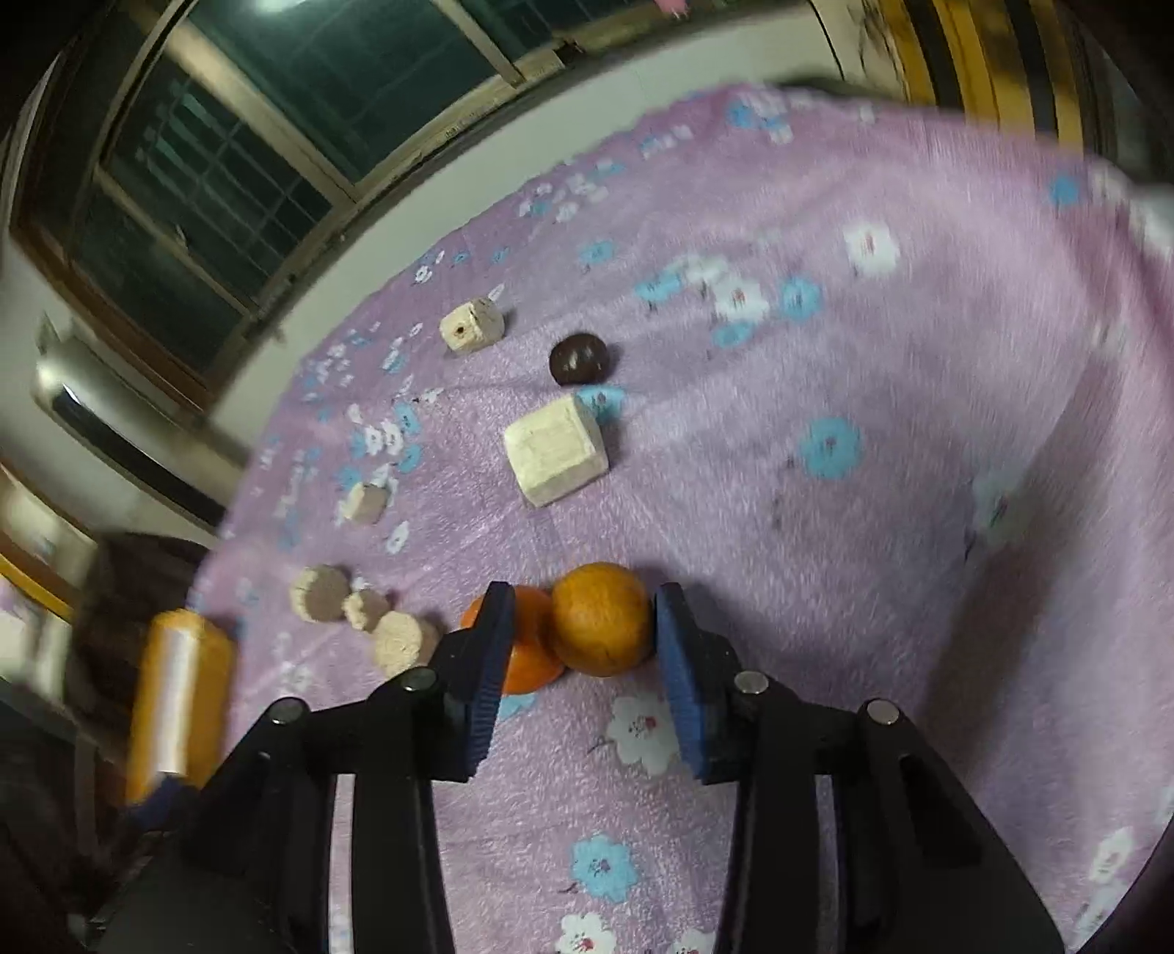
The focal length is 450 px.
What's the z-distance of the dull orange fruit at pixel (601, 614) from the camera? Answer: Somewhere near 11.0cm.
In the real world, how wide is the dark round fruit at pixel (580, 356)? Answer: Looks like 2.7cm.
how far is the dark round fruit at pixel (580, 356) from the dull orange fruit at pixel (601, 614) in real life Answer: Looks like 12.0cm.
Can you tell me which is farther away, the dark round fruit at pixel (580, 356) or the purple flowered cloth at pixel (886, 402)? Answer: the dark round fruit
